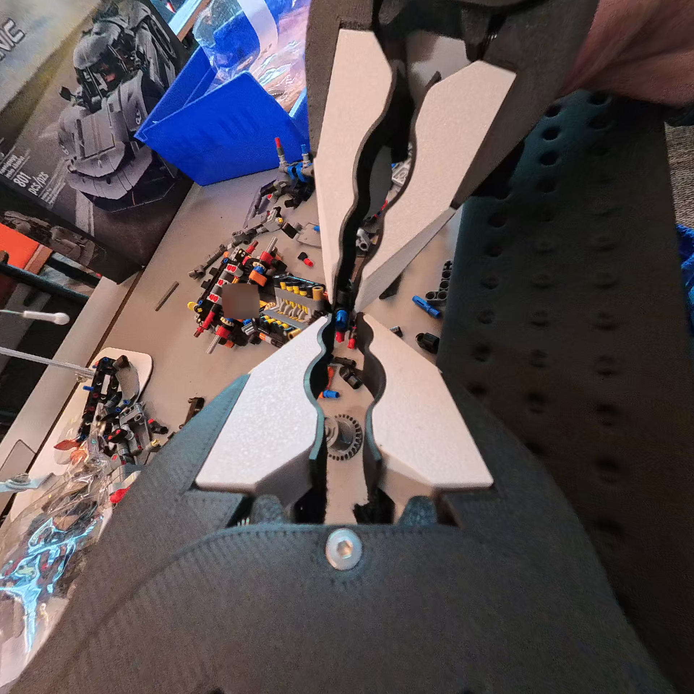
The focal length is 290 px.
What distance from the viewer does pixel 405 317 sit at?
0.206 m

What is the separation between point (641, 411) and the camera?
114 millimetres

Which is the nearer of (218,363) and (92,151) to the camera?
(218,363)

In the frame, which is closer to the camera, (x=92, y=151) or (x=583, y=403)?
(x=583, y=403)

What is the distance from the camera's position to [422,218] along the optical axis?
0.378 ft

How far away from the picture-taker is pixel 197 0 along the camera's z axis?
190.9cm

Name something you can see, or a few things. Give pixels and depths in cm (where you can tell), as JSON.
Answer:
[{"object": "blue bin", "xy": [225, 135], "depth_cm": 36.6}, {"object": "black connector", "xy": [342, 296], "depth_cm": 14.1}, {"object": "partly built model", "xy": [262, 308]}]

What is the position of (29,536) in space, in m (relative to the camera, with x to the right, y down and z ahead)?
(-0.248, 0.148, 0.228)

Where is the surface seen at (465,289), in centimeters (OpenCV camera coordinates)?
(6.9, -3.3, 16.9)

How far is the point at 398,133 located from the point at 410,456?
13.7 centimetres

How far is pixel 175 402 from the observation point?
29.4 cm

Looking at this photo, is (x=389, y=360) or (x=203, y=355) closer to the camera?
(x=389, y=360)

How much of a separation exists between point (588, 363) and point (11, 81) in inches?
25.36

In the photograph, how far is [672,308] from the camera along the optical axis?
0.402 feet

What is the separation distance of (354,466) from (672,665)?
133mm

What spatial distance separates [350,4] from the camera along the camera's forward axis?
0.331 feet

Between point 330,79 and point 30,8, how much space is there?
553mm

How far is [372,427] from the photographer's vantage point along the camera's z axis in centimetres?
7.6
